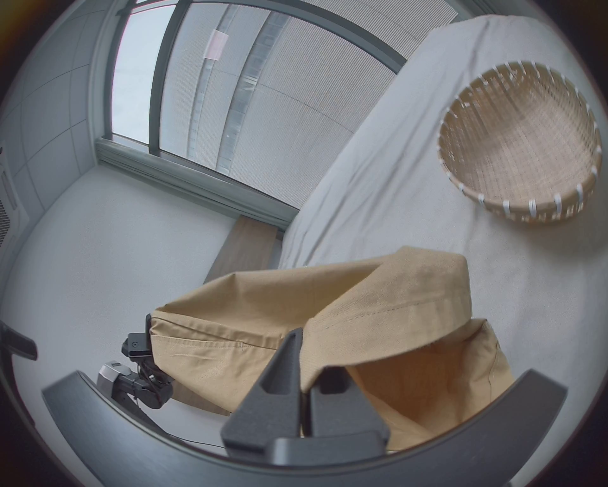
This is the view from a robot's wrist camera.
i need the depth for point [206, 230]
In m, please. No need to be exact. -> 1.30 meters
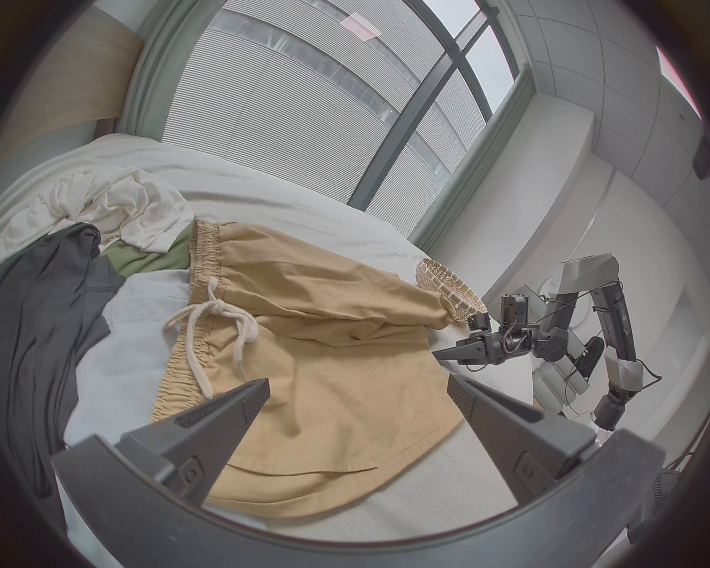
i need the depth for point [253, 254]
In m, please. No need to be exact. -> 0.21 meters
